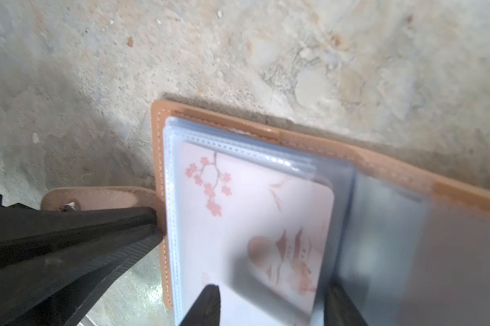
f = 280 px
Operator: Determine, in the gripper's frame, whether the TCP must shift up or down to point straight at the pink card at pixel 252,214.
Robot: Up
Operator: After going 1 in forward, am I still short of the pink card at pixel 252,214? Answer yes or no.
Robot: No
